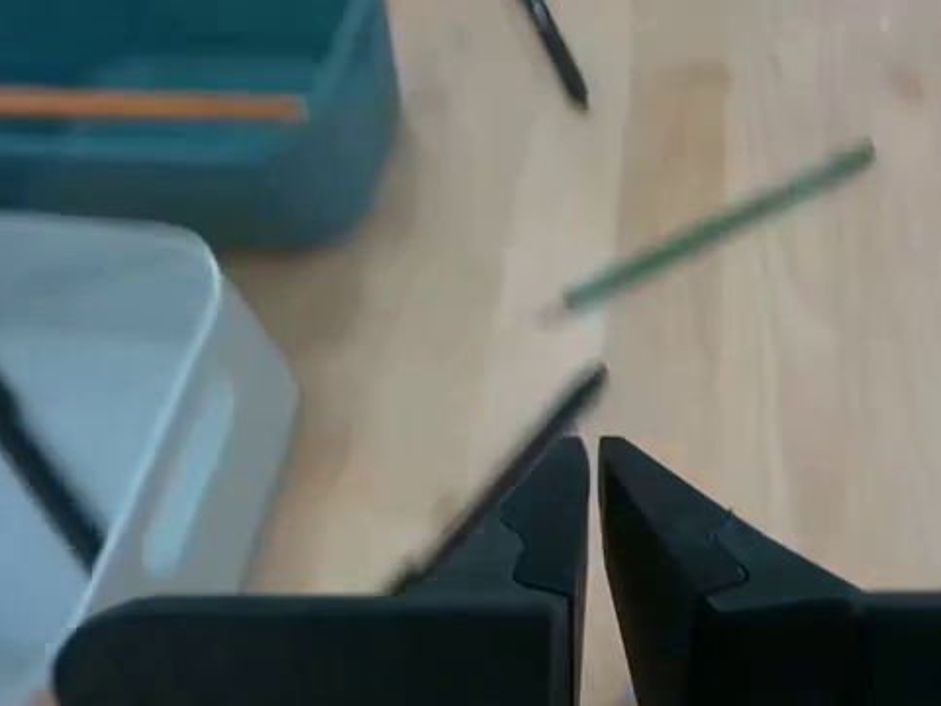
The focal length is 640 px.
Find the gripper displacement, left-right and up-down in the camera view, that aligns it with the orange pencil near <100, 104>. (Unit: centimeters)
That's 20.3 cm left and 6.6 cm up.

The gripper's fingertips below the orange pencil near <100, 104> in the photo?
Yes.

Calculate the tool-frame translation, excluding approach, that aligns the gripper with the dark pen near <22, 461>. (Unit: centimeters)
Move the gripper 21.7 cm left and 6.9 cm down.

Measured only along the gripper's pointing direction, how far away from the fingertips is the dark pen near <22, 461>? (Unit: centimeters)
Looks like 12.5 cm.

